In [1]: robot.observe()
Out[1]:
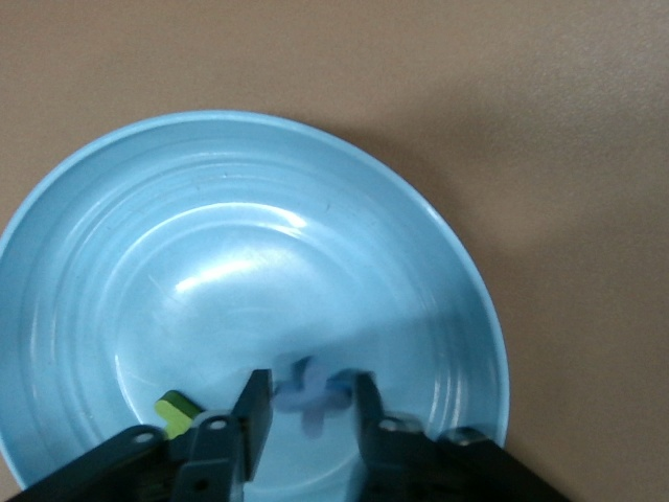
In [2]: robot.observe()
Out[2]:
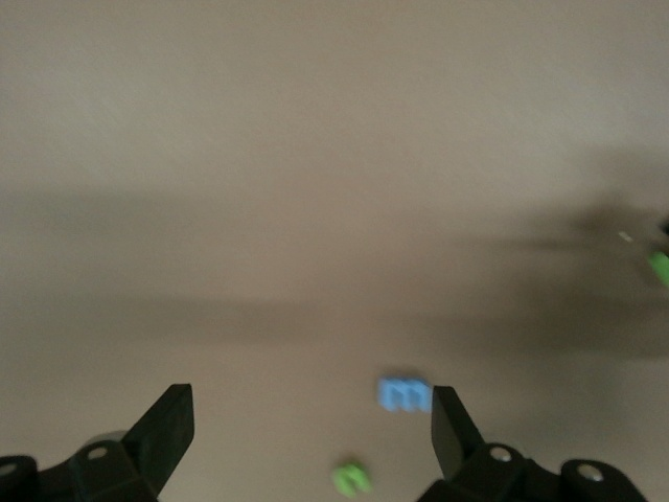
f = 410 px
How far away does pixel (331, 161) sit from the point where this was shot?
28.5 centimetres

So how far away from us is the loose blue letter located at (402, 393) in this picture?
31.7 centimetres

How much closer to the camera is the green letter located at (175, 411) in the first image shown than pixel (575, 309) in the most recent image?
14.0 centimetres

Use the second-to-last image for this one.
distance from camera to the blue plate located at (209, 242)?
16.2 centimetres

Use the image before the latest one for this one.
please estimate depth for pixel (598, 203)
14.5 centimetres

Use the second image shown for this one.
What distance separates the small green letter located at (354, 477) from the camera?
33.4 centimetres

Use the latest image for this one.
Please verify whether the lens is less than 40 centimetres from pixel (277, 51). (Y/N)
Y

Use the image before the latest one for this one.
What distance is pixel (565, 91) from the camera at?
14.1 centimetres

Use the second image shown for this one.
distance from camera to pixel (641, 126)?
27.9 centimetres

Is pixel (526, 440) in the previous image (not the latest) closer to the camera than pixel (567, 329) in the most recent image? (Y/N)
Y

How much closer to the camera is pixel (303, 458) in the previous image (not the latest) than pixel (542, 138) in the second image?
11.1 centimetres

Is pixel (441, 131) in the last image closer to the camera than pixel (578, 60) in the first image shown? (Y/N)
N

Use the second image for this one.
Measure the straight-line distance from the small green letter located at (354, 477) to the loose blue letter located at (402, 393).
8.6 centimetres

